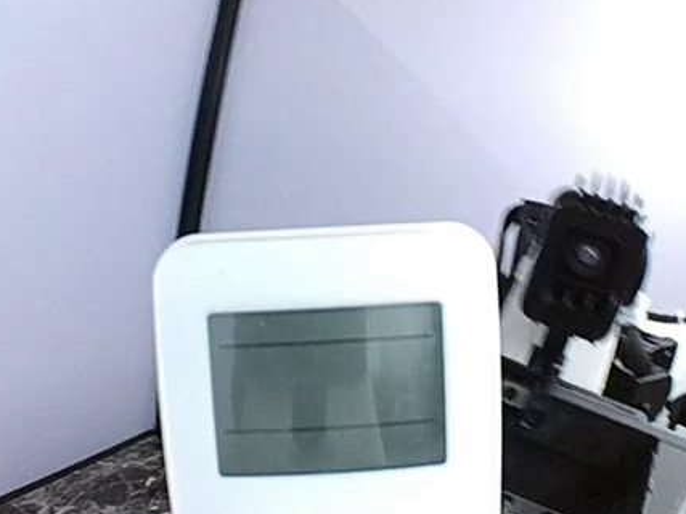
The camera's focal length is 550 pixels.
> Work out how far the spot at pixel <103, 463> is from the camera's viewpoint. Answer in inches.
30.7 in
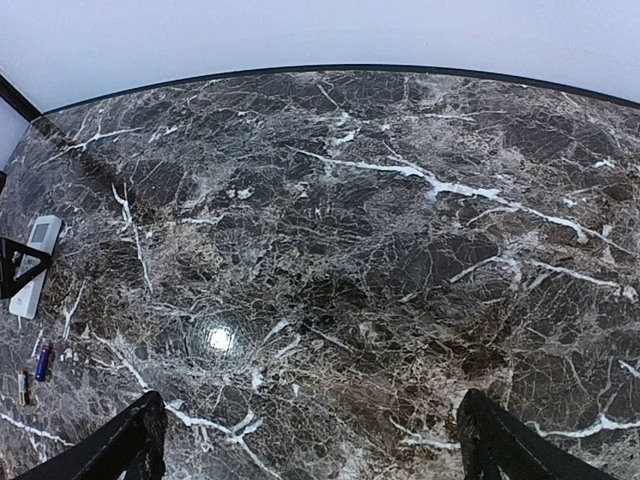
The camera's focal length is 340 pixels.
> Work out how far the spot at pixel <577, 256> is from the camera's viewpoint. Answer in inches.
8.4 in
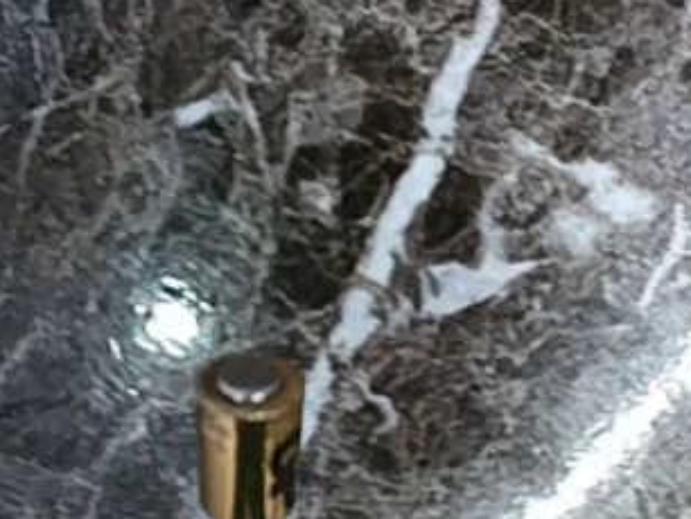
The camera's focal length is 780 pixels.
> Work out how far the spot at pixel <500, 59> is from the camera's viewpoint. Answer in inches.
4.9 in
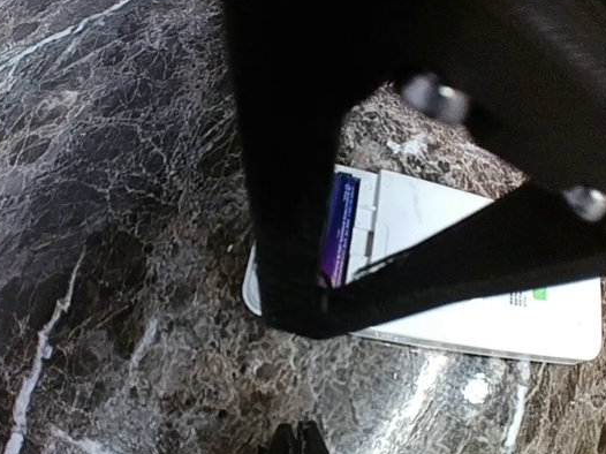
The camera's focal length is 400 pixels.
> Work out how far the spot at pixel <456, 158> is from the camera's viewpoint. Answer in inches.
6.2 in
